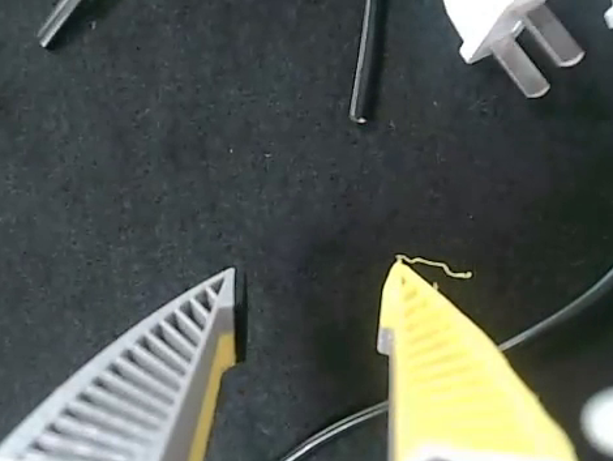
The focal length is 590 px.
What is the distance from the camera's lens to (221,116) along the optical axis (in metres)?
0.148

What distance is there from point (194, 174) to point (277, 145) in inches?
0.88

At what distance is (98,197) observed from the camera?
0.500 ft

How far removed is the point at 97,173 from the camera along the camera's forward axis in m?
0.153

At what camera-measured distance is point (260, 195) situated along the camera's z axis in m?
0.145

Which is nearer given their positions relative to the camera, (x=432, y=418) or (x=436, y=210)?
(x=432, y=418)

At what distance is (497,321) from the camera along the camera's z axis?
0.135 m

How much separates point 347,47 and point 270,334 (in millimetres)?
72

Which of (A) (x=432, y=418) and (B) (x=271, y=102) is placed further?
(B) (x=271, y=102)

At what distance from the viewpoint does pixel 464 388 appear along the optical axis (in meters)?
0.095

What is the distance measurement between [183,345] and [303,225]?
0.050 metres

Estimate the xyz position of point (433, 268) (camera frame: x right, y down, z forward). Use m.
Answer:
(0.029, 0.008, 0.137)

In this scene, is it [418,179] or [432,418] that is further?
[418,179]

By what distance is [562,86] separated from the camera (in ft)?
0.444

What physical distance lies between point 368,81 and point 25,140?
3.68 inches

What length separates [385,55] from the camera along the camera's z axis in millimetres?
142

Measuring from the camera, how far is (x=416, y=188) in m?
0.139

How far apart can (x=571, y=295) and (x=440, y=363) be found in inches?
1.87

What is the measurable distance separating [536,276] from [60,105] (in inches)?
4.98

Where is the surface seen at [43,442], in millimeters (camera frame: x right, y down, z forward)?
(-36, 29, 81)

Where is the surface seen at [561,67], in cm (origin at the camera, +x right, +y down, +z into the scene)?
(5.7, -3.7, 13.5)
